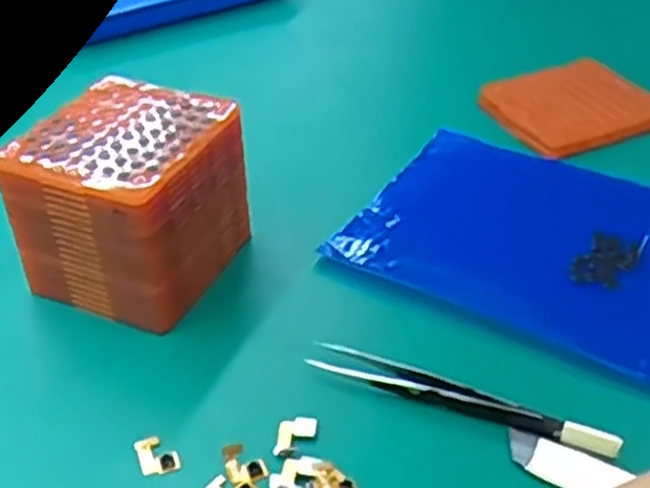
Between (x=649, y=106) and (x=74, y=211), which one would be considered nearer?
(x=74, y=211)

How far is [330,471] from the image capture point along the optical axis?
305 mm

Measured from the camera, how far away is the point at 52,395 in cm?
34.0

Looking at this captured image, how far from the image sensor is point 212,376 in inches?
13.81

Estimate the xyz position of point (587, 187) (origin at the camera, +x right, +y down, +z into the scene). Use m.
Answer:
(0.146, -0.031, 0.443)

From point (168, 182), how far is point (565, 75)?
0.309m

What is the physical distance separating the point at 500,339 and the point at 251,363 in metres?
0.114

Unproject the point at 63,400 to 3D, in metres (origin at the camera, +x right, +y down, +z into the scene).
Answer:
(-0.113, 0.067, 0.338)

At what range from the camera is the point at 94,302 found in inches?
14.71

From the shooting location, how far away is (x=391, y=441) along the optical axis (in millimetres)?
318

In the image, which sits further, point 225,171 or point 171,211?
point 225,171

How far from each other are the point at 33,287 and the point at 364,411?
7.11 inches

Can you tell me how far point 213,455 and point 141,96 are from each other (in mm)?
183

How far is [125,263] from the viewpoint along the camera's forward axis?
13.79 inches

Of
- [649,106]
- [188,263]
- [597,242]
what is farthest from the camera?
[649,106]

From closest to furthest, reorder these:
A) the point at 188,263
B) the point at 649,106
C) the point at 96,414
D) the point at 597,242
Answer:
the point at 96,414
the point at 188,263
the point at 597,242
the point at 649,106

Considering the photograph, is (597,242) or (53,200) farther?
(597,242)

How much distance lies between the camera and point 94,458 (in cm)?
31.5

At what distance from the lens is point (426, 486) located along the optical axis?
304 millimetres

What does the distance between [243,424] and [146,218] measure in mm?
96

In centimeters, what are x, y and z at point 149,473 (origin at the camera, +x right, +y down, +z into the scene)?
(-6.9, 9.0, 30.8)

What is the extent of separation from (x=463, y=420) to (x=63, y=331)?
18.8 centimetres

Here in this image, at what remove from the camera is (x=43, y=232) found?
0.360 meters
